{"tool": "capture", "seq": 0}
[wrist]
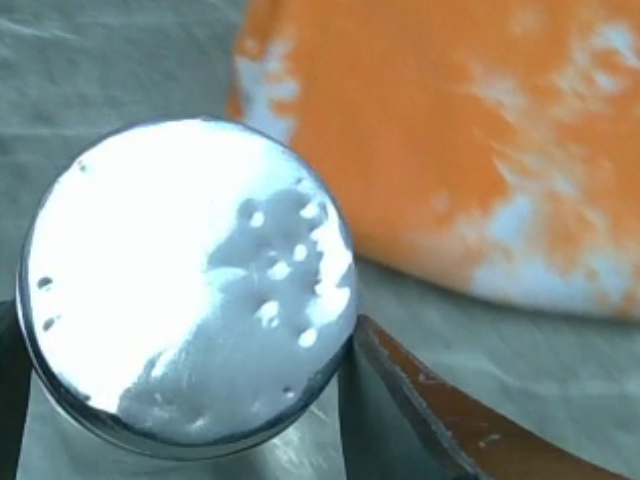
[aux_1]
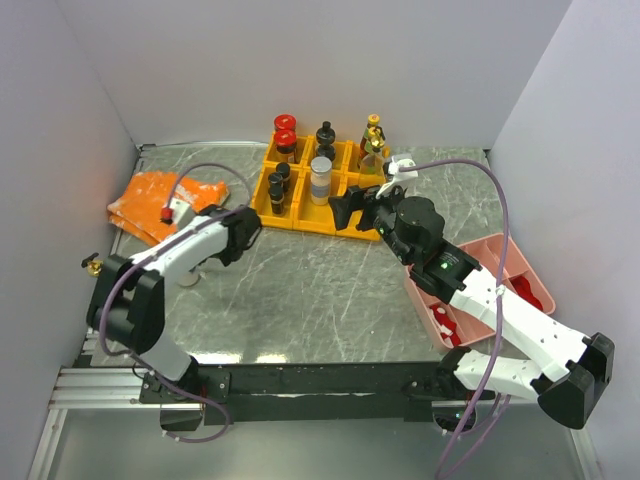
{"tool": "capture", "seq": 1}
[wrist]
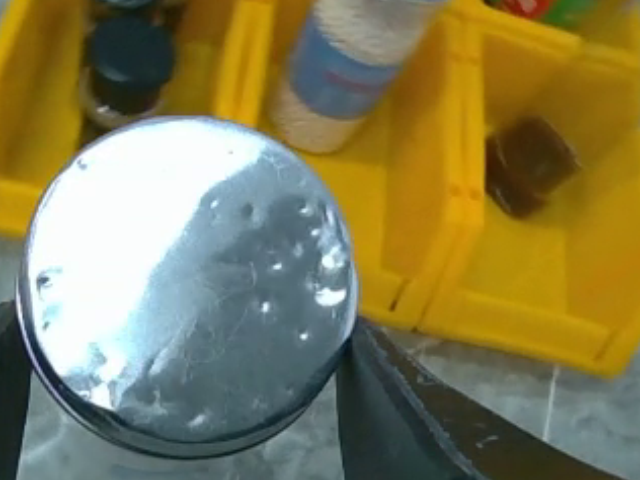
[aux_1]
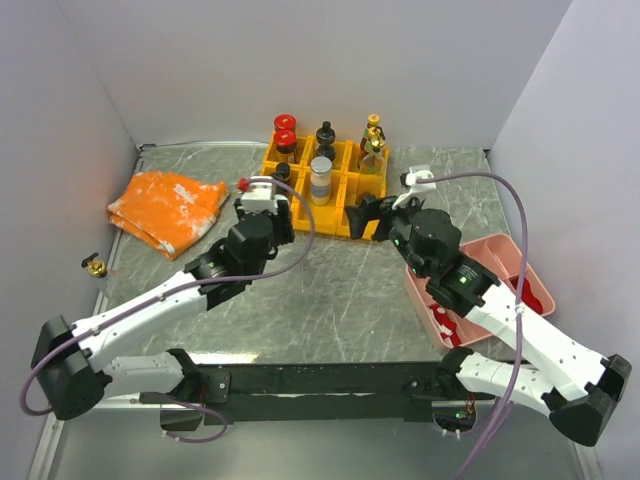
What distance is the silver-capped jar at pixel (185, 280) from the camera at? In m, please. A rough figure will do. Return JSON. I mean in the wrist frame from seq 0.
{"value_m": 0.13}
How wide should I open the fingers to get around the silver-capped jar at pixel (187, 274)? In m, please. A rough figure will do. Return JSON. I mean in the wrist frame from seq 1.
{"value_m": 0.06}
